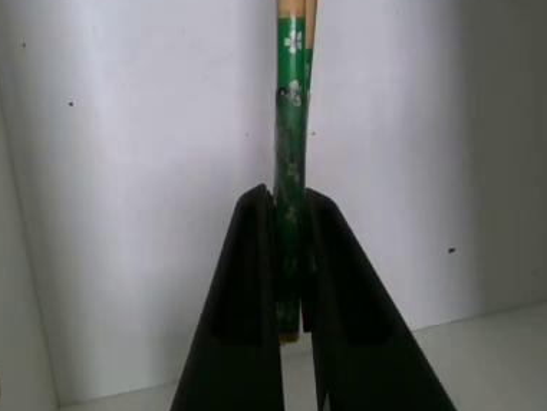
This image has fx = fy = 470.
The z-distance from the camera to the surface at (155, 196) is 18.9 cm.
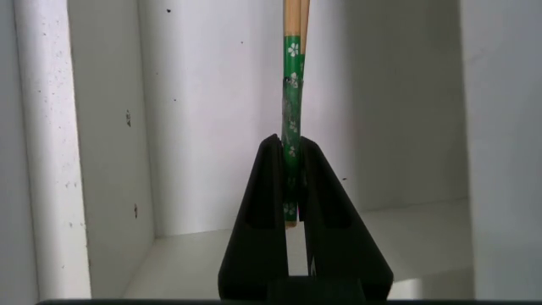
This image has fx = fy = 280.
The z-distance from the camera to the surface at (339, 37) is 23.0 cm.
